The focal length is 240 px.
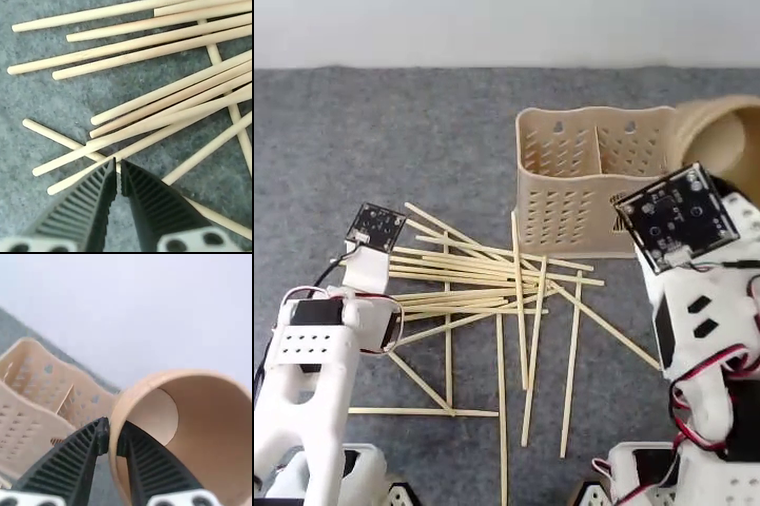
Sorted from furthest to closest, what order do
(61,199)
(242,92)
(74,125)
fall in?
(74,125)
(242,92)
(61,199)

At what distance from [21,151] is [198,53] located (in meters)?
0.135

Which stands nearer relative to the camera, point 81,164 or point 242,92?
point 242,92

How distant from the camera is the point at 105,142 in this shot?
153mm

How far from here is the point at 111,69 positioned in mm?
154

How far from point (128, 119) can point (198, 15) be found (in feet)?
0.246

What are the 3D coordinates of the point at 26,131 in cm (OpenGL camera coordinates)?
(-6.8, -0.3, -16.6)

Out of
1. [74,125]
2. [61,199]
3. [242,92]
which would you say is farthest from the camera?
[74,125]

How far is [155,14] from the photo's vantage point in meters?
0.142

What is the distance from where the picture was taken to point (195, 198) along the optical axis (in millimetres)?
155

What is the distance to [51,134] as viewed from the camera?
0.161 m

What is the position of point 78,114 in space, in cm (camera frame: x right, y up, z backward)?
(-3.1, 0.8, -16.0)

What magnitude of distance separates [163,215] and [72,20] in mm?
128

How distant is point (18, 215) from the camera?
0.566 ft

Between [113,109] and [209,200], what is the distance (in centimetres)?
8.6

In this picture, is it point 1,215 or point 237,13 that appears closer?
point 237,13

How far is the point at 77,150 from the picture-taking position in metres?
0.158

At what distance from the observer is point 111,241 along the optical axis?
0.165m

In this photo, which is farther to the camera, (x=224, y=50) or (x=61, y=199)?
(x=224, y=50)

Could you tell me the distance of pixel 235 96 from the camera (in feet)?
0.449

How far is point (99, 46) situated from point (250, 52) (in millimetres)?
91

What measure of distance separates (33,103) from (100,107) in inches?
1.80

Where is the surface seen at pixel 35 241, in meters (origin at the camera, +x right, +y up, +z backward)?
(-0.028, -0.035, -0.074)
